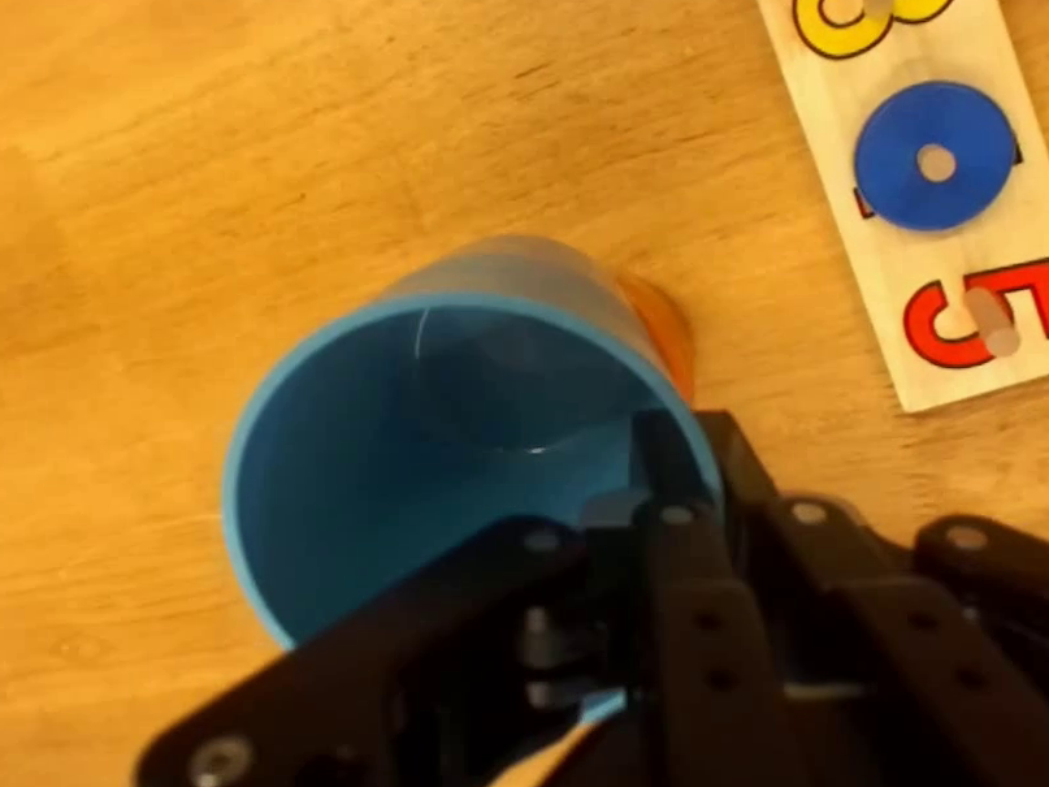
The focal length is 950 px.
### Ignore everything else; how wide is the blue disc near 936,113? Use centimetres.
Probably around 3.8 centimetres.

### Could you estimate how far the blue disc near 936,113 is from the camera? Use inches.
Estimated at 9.6 inches.

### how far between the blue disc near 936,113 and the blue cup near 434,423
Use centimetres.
14.9 centimetres

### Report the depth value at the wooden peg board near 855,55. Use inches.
The wooden peg board near 855,55 sits about 10.0 inches away.

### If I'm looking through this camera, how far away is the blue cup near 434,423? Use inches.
Somewhere near 9.1 inches.

